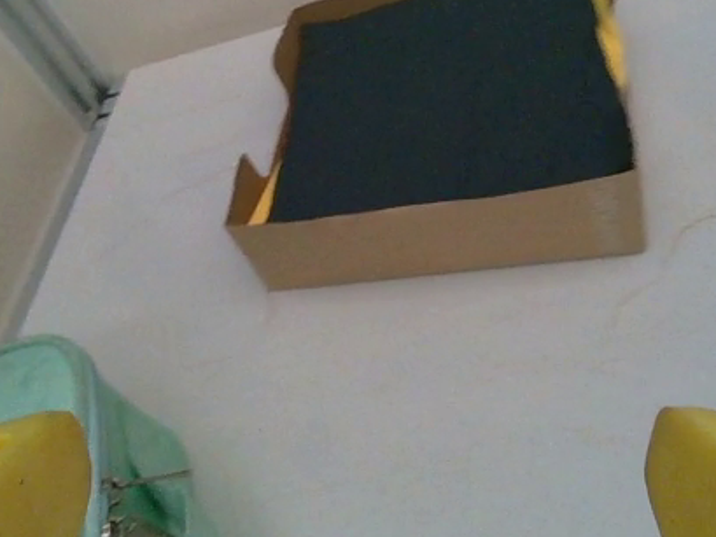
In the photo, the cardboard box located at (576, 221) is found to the right of the gripper.
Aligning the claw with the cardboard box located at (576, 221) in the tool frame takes 10cm right and 8cm down.
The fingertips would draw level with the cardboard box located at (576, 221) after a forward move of 21cm.
